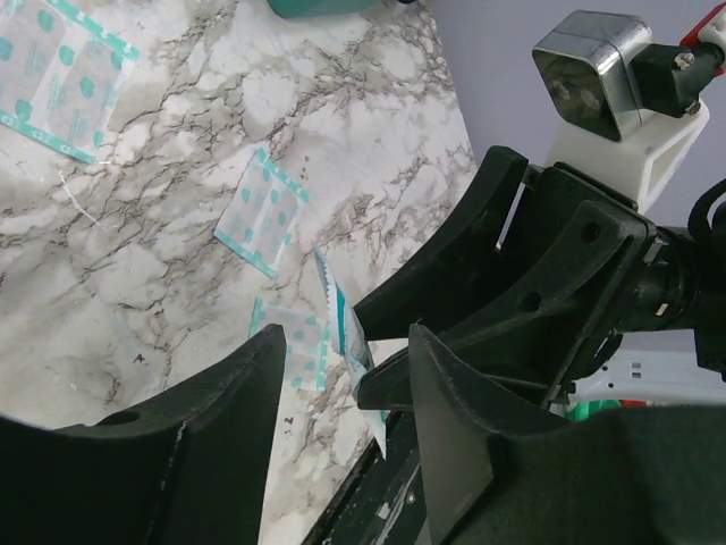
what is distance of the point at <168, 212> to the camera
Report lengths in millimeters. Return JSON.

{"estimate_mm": 300}

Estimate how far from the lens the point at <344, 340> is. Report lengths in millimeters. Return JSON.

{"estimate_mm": 173}

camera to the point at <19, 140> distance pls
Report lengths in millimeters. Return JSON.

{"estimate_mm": 236}

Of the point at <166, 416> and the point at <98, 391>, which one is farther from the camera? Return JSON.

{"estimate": "point at <98, 391>"}

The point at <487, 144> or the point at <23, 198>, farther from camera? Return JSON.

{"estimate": "point at <487, 144>"}

